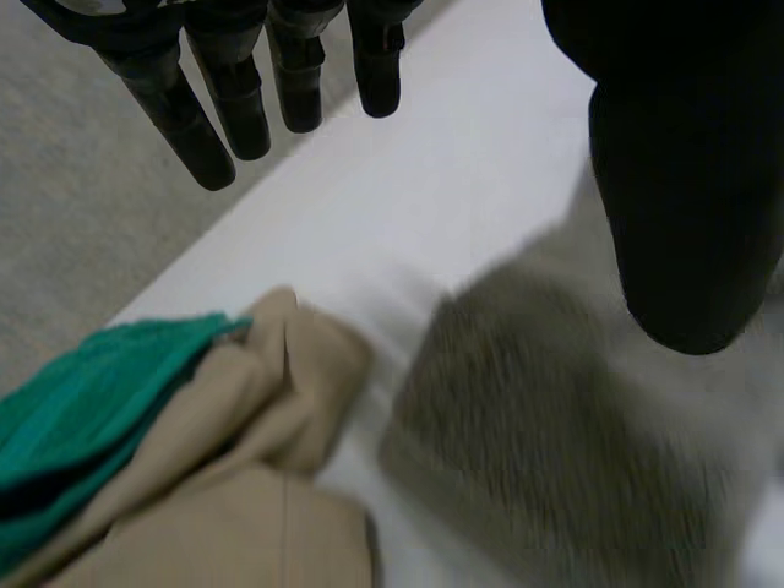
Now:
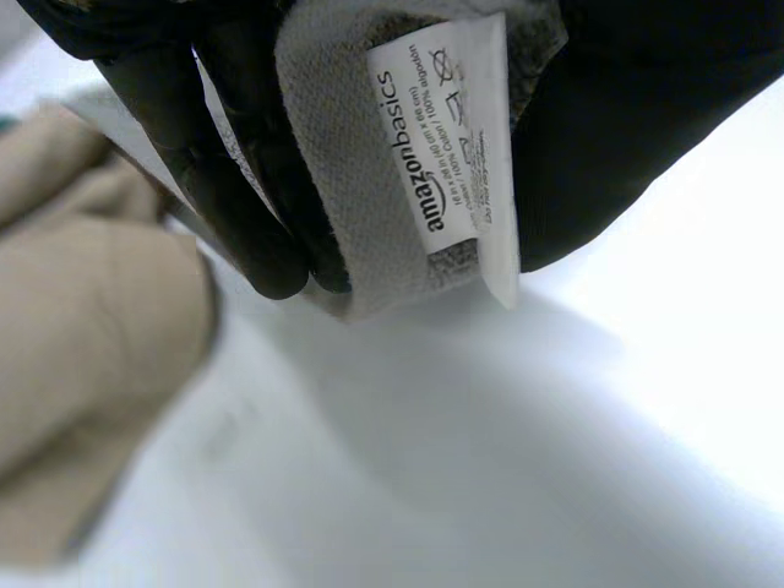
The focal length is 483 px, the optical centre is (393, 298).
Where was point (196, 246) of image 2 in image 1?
[364, 514]
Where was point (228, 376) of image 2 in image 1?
out of view
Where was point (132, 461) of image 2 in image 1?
out of view
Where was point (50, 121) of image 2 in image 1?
[247, 366]
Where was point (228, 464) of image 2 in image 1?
out of view
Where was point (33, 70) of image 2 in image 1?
[236, 235]
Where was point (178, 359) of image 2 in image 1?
out of view
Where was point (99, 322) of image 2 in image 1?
out of view
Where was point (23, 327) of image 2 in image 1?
out of view
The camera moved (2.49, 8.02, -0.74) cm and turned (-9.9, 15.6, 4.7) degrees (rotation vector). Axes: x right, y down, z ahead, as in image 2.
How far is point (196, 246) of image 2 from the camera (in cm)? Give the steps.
Same point in image 1: (364, 514)
Lens distortion: small
With the camera's turn undone = (364, 514) rotated by (9.9, -15.6, -4.7) degrees = (247, 435)
Disparity in y = 435 - 246 = 189 px
Pixels from centre = 435 - 298 = 137 px
Depth = (focal length * move down - pixels from centre * move ahead) / disparity = (483 * 8.02 - 137 * (-0.74)) / 189 = (3873.66 - (-101.38)) / 189 = 3975.04 / 189 = 21.0 cm
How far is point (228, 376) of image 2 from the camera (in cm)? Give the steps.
Same point in image 1: out of view, so can't triangulate
Estimated depth ≈ 19.0 cm
